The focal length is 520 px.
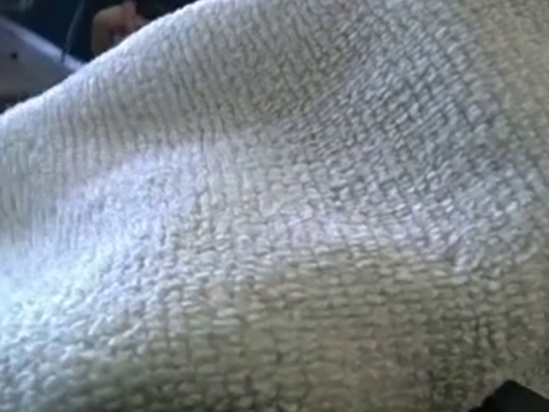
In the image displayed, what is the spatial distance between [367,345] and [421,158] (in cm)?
3.0

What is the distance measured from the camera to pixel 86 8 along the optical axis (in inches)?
187.72

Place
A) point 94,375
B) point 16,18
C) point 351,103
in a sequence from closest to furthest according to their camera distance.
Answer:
1. point 94,375
2. point 351,103
3. point 16,18

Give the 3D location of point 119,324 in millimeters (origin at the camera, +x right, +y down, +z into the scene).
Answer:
(-18, 14, 63)

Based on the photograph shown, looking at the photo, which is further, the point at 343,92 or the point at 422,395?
the point at 343,92

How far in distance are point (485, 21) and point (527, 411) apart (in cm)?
5.7

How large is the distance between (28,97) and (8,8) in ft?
3.98

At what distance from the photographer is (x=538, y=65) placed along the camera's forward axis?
77 millimetres

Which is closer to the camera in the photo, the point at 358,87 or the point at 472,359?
the point at 472,359

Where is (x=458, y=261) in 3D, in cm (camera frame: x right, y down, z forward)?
(2.4, 0.7, 6.8)

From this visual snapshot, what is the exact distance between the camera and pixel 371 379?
0.201ft

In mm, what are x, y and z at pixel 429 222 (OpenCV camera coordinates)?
(22, 2, 72)

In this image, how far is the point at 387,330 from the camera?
0.06 meters

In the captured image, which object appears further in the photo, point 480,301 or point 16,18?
point 16,18

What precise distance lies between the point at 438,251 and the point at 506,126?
0.02 meters

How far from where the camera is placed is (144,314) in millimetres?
63

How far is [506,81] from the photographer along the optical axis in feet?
0.25

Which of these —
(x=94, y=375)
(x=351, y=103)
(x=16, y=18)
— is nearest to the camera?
(x=94, y=375)

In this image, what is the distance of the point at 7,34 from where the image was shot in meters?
4.67

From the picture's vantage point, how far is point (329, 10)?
89mm

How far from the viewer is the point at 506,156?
7.3cm

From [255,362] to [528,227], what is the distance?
0.04 meters
